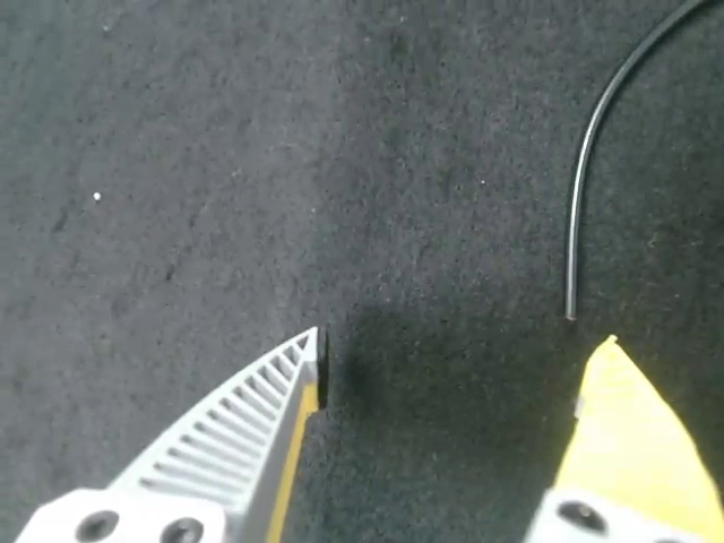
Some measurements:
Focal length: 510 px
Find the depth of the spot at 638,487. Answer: Approximately 8.2cm.
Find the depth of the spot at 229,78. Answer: Approximately 15.1cm.
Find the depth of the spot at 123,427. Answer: Approximately 15.5cm.
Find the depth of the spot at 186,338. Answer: Approximately 15.2cm.
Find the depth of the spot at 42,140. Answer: Approximately 16.0cm.
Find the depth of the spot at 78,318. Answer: Approximately 15.8cm.
